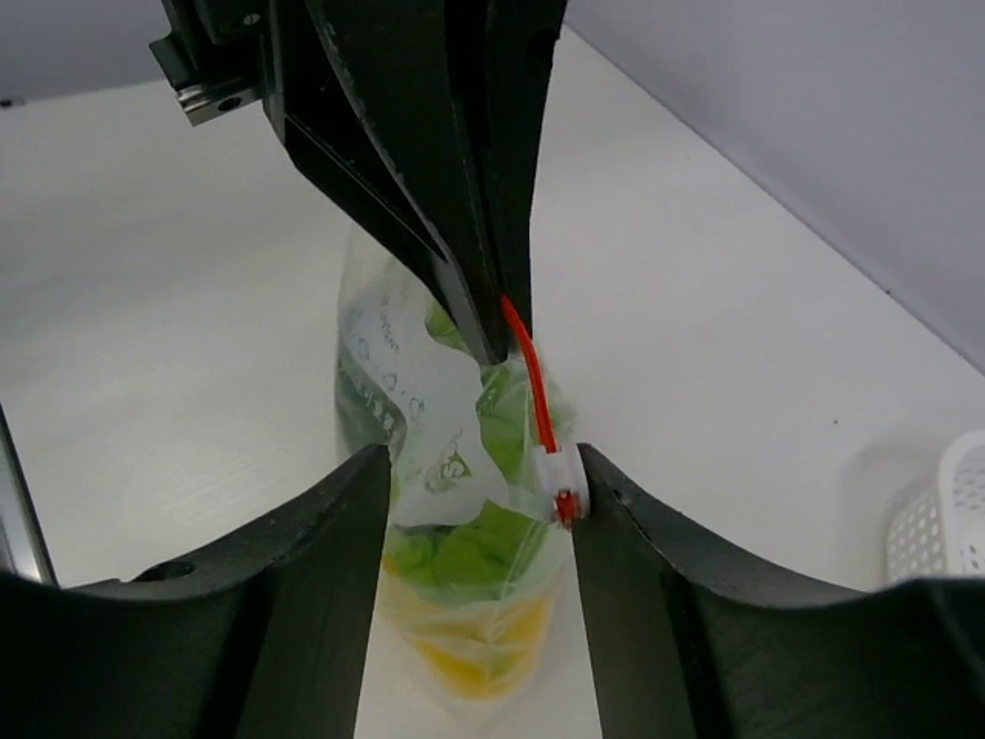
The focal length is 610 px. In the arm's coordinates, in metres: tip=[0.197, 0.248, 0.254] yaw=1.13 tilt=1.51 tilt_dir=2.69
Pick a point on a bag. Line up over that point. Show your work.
Bag: at (473, 555)
Where the gripper would land: (458, 512)
Offset right in the image ≈ 0.006 m
Offset up in the image ≈ -0.006 m
Image right, in the arm's axes = (cos(yaw), sin(yaw)) = (cos(1.13), sin(1.13)) = (0.427, 0.904)
Image up, in the arm's axes = (-sin(yaw), cos(yaw)) = (-0.904, 0.427)
Move = offset right * image right + offset up * image up = 0.006 * (0.427, 0.904) + (-0.006) * (-0.904, 0.427) = (0.008, 0.003) m
Goal = tip + move = (0.197, 0.248) + (0.008, 0.003) = (0.205, 0.251) m
Length of the move = sqrt(0.008^2 + 0.003^2) = 0.009 m
Lined up before moving (within 0.02 m)? 0.009 < 0.02, so yes
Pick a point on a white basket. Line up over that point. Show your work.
White basket: at (934, 538)
Where the gripper would land: (458, 512)
Offset right in the image ≈ 0.306 m
Offset up in the image ≈ 0.061 m (measured in the arm's xy plane; from this camera angle, the point appears below the landing spot)
Image right, in the arm's axes = (cos(yaw), sin(yaw)) = (cos(1.13), sin(1.13)) = (0.427, 0.904)
Image up, in the arm's axes = (-sin(yaw), cos(yaw)) = (-0.904, 0.427)
Move = offset right * image right + offset up * image up = 0.306 * (0.427, 0.904) + 0.061 * (-0.904, 0.427) = (0.076, 0.303) m
Goal = tip + move = (0.197, 0.248) + (0.076, 0.303) = (0.273, 0.551) m
Length of the move = sqrt(0.076^2 + 0.303^2) = 0.312 m
Lined up before moving (within 0.02 m)? 0.312 >= 0.02, so no
